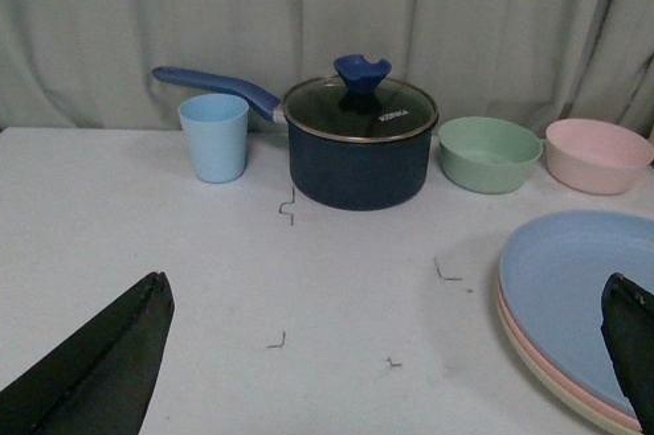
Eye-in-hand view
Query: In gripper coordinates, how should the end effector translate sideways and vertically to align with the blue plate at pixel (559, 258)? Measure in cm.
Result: 20.0 to the right, 24.0 down
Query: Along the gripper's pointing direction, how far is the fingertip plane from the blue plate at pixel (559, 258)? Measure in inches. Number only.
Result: 11.5
